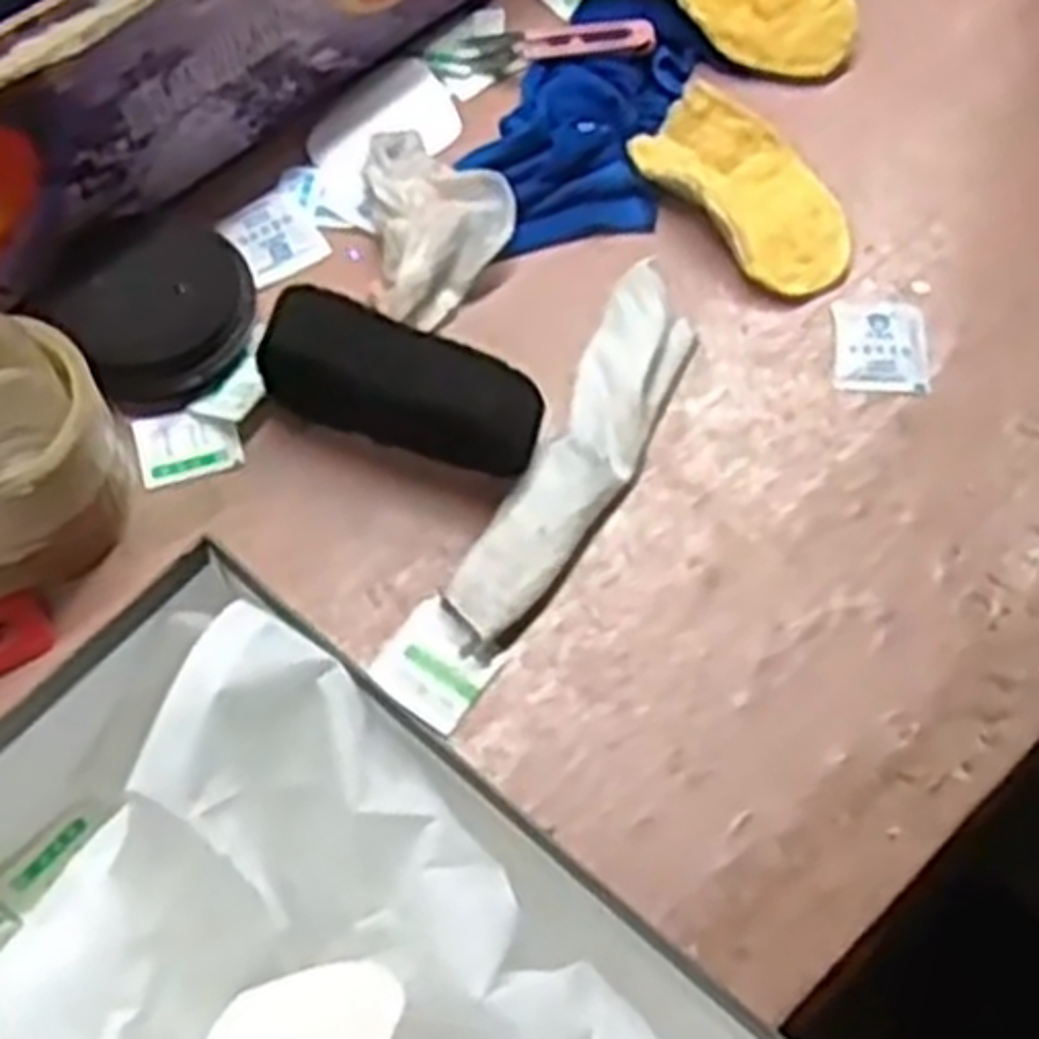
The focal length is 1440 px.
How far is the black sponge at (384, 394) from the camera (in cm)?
63.3
